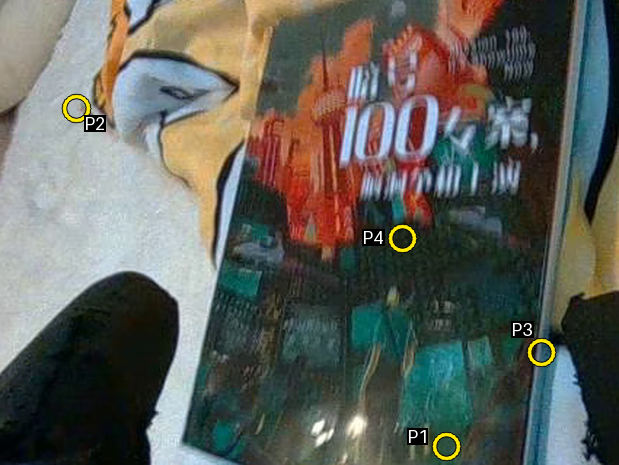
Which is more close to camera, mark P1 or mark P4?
mark P1
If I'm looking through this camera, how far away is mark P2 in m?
0.911
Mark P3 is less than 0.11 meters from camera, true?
no
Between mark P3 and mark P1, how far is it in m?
0.041
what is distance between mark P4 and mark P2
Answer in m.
0.822
